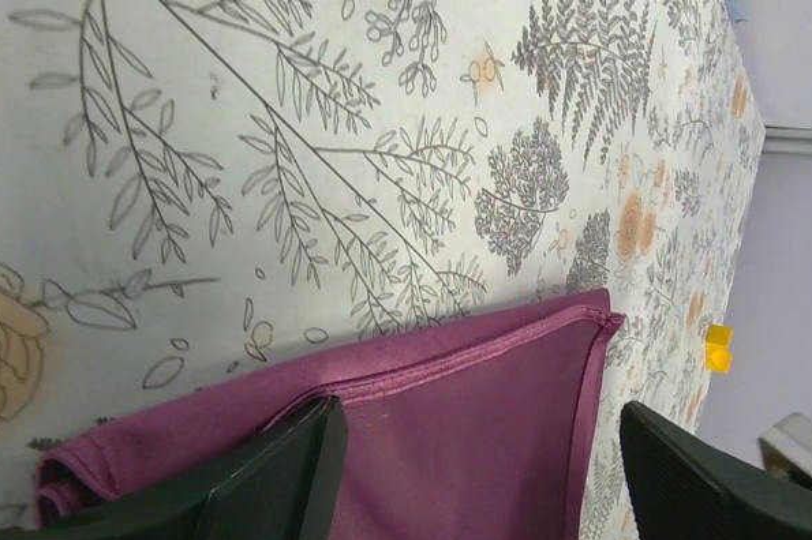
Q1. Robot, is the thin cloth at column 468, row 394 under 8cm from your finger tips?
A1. yes

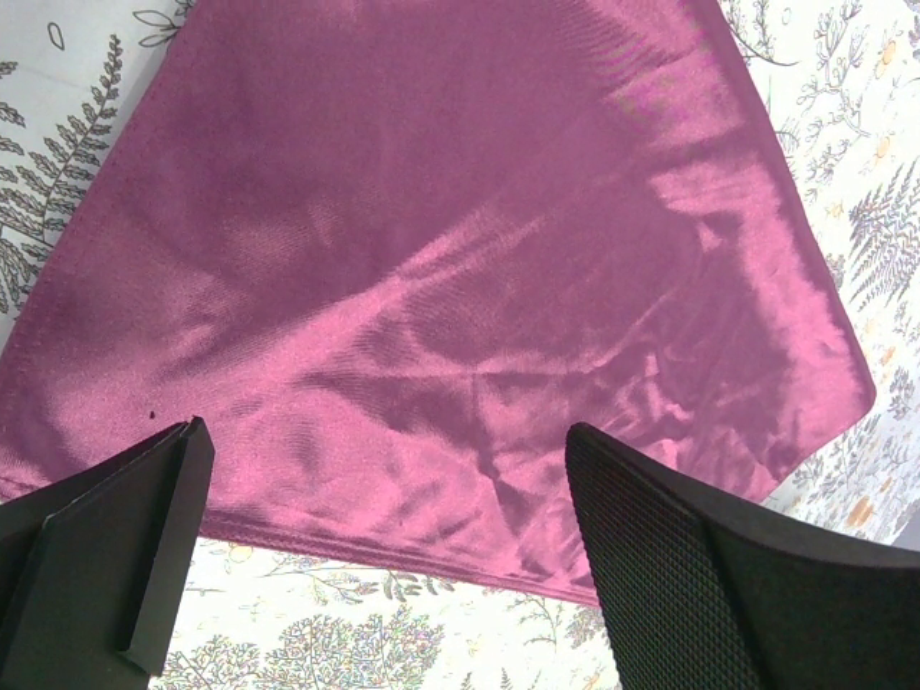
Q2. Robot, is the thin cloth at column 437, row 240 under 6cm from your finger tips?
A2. no

